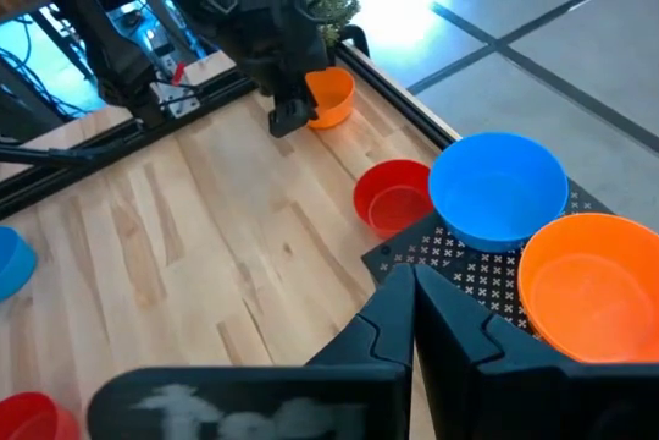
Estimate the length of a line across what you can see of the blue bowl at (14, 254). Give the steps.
Real size ≈ 9.3 cm
Edge pixels: (15, 230), (15, 292)
Size in the image = 292 − 230 = 62 px
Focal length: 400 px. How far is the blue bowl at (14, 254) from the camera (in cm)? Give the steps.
Distance from the camera = focal length × real size ÷ size in the image = 400 × 9.3 ÷ 62 = 60.0 cm
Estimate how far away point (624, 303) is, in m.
0.311
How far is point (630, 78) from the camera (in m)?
1.871
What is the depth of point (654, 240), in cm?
29.6
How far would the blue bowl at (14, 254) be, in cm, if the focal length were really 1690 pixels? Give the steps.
Distance from the camera = focal length × real size ÷ size in the image = 1690 × 9.3 ÷ 62 = 253.5 cm
